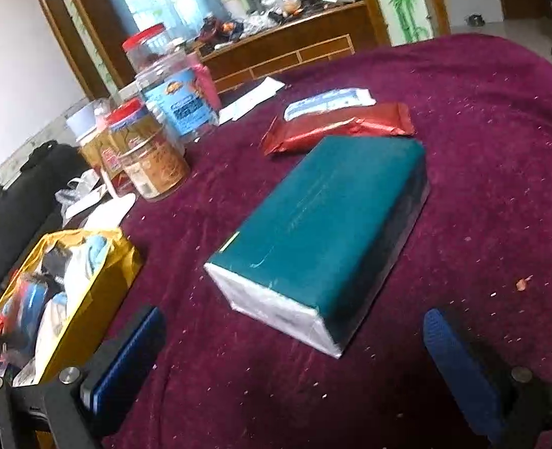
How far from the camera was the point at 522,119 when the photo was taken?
0.24 m

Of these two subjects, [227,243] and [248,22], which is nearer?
[227,243]

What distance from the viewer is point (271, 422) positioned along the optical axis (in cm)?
14.8

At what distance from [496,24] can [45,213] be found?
498.5 centimetres

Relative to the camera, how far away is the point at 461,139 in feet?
0.85

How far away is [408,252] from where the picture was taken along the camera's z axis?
7.73 inches

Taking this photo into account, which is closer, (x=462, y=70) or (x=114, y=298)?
(x=114, y=298)

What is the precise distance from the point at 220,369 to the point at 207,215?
18.2 cm

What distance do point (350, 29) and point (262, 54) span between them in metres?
0.35

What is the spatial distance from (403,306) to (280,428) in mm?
99

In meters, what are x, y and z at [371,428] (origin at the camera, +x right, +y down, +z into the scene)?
(0.045, 0.101, 0.125)

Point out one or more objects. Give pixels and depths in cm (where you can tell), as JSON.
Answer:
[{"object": "teal tissue pack", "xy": [323, 235], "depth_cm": 16.1}, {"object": "gold-rimmed tray", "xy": [114, 250], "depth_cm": 28.5}, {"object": "white-blue wipes pack", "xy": [328, 102]}, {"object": "maroon tablecloth", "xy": [526, 199], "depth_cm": 17.7}, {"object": "red foil packet", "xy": [338, 128]}]

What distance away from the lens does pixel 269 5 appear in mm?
1008

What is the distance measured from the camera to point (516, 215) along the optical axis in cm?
17.4

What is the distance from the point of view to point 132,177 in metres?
0.40

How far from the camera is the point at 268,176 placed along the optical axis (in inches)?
13.58

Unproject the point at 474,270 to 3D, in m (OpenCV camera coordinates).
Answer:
(0.121, 0.029, 0.163)

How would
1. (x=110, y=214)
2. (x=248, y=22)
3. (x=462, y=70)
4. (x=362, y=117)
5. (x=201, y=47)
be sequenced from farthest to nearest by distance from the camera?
(x=201, y=47) → (x=248, y=22) → (x=110, y=214) → (x=462, y=70) → (x=362, y=117)
